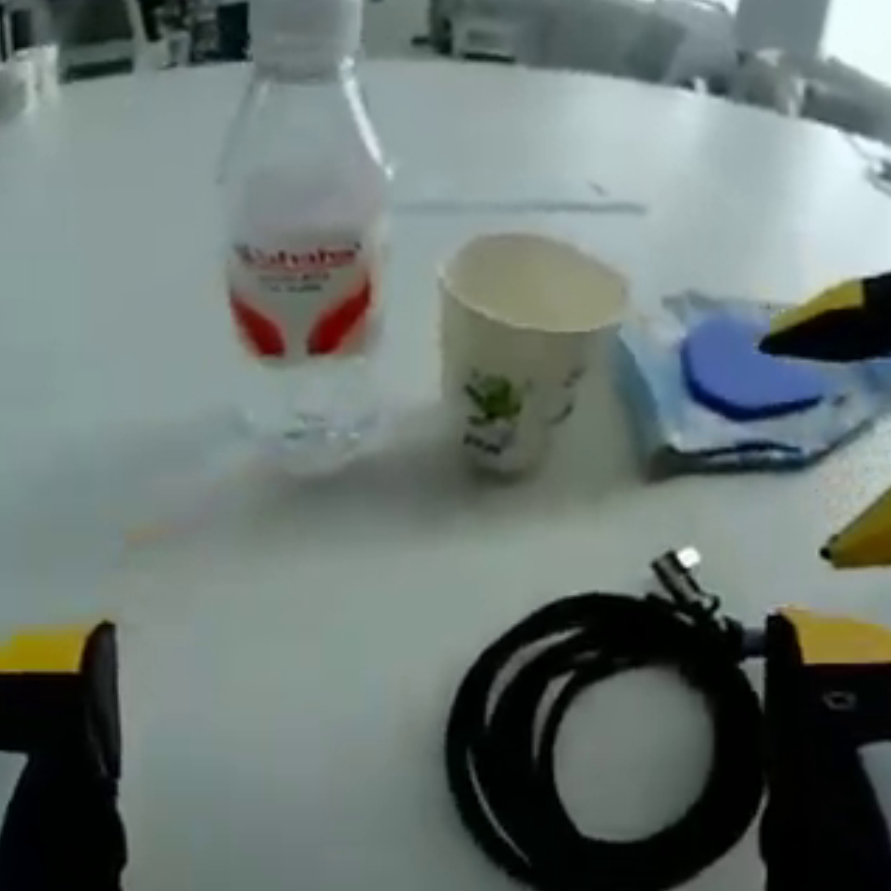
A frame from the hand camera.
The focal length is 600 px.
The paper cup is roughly 5.7 cm across.
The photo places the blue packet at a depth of 29.5 cm.
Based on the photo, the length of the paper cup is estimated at 8.9 cm.
